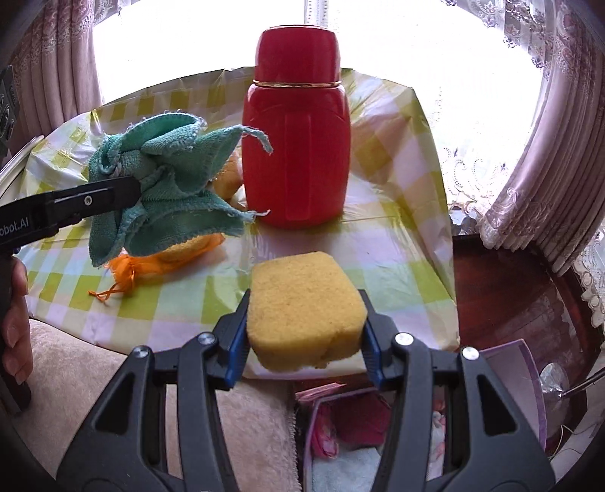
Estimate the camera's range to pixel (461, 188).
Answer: 0.842 metres, roughly.
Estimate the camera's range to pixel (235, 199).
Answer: 0.327 metres, roughly.
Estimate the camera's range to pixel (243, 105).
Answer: 0.515 metres, roughly.
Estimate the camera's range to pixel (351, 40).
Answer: 0.481 metres, roughly.
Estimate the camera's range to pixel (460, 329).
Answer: 0.781 metres, roughly.
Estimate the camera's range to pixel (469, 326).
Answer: 0.784 metres, roughly.
